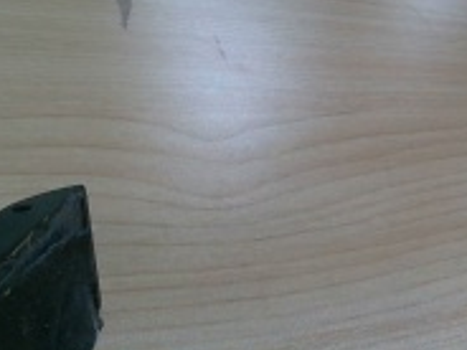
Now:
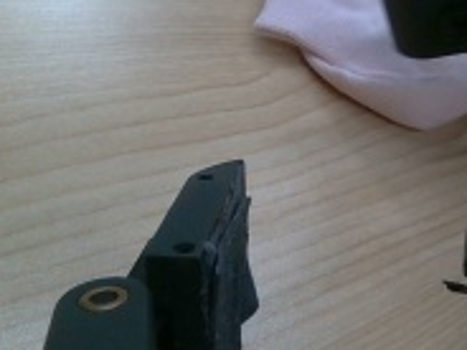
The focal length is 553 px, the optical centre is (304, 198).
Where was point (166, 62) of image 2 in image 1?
out of view
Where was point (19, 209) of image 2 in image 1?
out of view
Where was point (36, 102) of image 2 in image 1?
out of view
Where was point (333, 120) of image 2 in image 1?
out of view
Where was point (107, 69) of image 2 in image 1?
out of view
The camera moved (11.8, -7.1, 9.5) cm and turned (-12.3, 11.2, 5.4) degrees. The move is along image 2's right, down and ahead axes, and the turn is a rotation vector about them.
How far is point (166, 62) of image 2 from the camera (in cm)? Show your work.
Match in image 1: out of view, so can't triangulate
Depth by eye ~ 17.0 cm
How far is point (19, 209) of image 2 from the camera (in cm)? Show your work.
Match in image 1: out of view, so can't triangulate
Depth by eye ~ 12.8 cm
